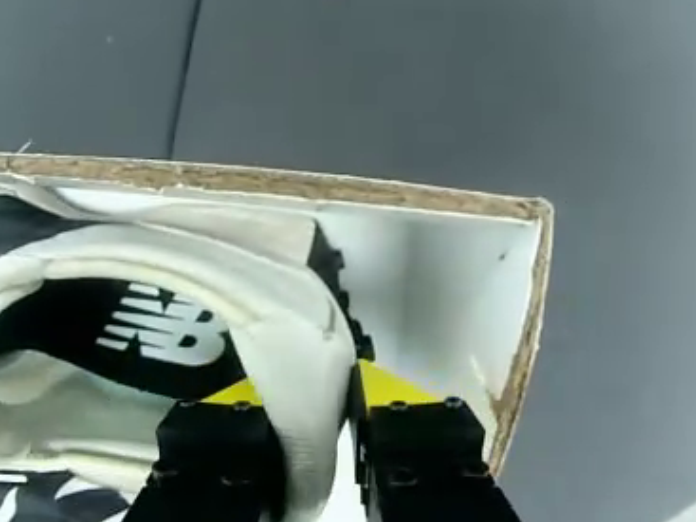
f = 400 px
Where along the depth axis is the spot at x=482, y=126, counting from the camera in centimeters?

Approx. 18.3 cm

which one is more distant the spot at x=457, y=42 or the spot at x=14, y=365

The spot at x=457, y=42

Tell me: the spot at x=48, y=371 or the spot at x=630, y=21, which is nearer the camera?

The spot at x=48, y=371

depth of the spot at x=533, y=317
Answer in centimeters.

Approx. 9.9 cm

Compute the depth of the spot at x=446, y=42 in camera coordinates. Answer in centimeters.

Approx. 17.4 cm

